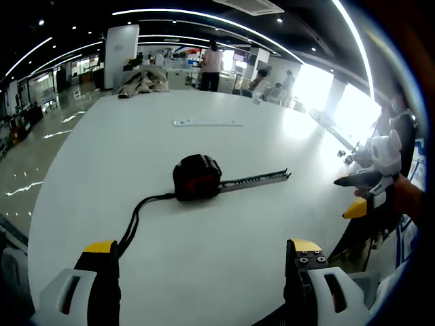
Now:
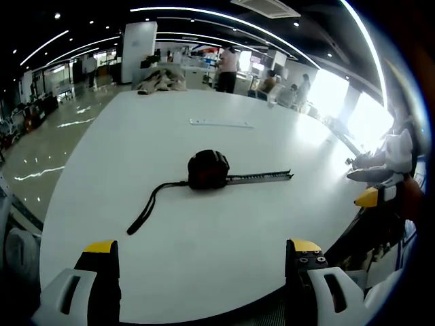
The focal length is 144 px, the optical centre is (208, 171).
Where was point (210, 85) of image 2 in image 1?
[193, 86]
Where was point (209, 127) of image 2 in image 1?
[195, 128]
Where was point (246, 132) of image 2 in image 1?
[234, 131]
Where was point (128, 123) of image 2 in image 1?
[108, 130]
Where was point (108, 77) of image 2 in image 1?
[91, 84]
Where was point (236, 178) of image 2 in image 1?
[229, 184]
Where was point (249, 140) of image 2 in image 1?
[239, 139]
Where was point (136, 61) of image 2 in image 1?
[118, 65]
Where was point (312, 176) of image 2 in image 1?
[308, 173]
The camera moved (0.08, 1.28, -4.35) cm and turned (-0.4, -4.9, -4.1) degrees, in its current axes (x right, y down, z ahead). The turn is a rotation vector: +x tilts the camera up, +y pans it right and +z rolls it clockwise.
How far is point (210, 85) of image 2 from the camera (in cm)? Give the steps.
Match in image 1: (193, 86)
Lens distortion: too large to triangulate
Estimated depth ≈ 302.0 cm
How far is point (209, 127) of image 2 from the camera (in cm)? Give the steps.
Match in image 1: (195, 128)
Lens distortion: small
With the camera's turn undone = (195, 128) rotated by (0.4, 4.9, 4.1) degrees = (210, 127)
Disparity in x = 210 - 209 = 1 px, too small to triangulate
Estimated depth ≈ 54.4 cm
